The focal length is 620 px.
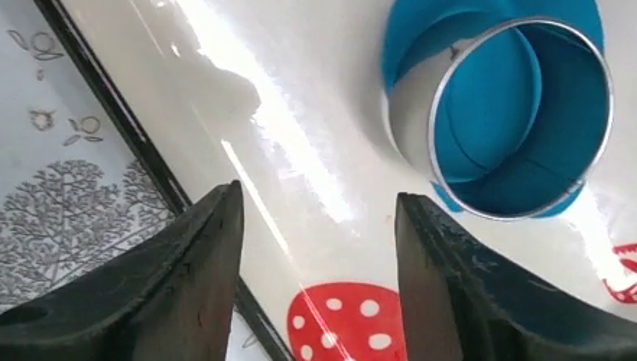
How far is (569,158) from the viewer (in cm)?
22.7

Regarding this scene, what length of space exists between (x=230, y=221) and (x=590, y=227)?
21.0 cm

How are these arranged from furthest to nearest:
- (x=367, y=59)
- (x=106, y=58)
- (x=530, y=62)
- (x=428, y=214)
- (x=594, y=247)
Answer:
(x=594, y=247), (x=530, y=62), (x=367, y=59), (x=106, y=58), (x=428, y=214)

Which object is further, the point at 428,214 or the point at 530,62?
the point at 530,62

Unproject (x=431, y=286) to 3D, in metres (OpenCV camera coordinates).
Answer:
(0.017, 0.016, 0.095)

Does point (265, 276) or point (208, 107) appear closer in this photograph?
point (208, 107)

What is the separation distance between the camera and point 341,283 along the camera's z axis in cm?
24.2

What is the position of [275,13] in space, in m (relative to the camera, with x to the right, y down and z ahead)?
(-0.014, -0.055, 0.202)

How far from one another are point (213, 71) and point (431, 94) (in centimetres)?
7.1

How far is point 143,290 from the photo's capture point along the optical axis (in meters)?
0.086

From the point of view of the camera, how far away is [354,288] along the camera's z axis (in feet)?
0.803

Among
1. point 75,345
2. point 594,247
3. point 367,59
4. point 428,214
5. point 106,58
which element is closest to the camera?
point 75,345

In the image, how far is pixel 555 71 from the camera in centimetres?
22.9

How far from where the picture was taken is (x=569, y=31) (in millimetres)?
196

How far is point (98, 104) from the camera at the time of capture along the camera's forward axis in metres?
0.193

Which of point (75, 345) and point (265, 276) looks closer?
point (75, 345)

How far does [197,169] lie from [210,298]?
0.108 metres

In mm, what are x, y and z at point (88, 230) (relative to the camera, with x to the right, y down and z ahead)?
(-75, 16, 205)

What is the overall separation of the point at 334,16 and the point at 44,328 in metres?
0.162

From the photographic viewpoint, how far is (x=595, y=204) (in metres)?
0.279

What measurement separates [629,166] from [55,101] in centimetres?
24.0

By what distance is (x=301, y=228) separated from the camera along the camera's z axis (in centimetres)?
22.9

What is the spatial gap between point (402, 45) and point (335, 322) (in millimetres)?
109
